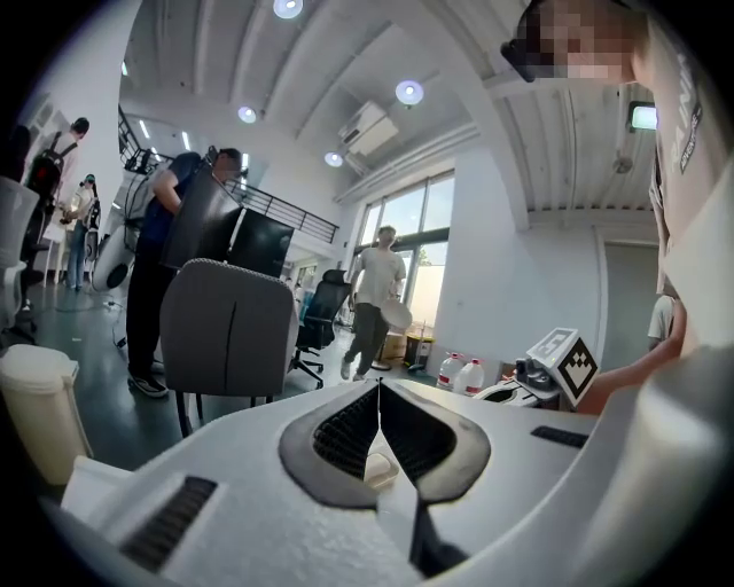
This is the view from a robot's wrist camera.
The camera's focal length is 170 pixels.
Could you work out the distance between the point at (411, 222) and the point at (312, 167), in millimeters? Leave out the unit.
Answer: 4267
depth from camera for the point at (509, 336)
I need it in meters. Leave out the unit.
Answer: 1.896
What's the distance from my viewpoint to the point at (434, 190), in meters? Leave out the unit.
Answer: 3.711
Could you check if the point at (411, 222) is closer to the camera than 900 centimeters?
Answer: yes
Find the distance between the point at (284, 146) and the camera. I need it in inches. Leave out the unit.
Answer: 178.0
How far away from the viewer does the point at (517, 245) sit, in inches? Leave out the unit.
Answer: 78.2
